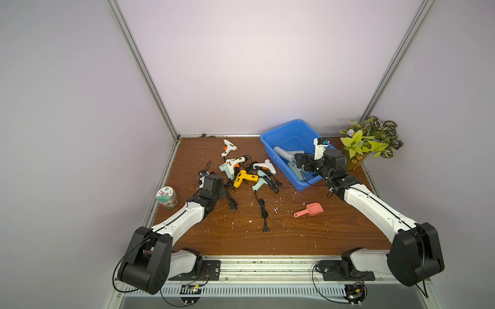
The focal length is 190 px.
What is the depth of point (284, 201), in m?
0.951
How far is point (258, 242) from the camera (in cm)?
82.5
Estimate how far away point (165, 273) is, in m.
0.448
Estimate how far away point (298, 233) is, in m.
0.850
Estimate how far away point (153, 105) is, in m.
1.045
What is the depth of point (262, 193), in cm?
98.0
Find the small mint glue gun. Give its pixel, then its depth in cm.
(262, 181), 99.3 cm
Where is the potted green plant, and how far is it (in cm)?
(357, 139), 87.2 cm
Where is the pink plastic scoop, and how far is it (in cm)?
(315, 208), 91.2 cm
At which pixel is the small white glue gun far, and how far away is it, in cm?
(230, 146), 117.4 cm
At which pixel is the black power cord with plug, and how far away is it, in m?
(265, 213), 0.897 m
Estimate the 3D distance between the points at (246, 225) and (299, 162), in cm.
39.4
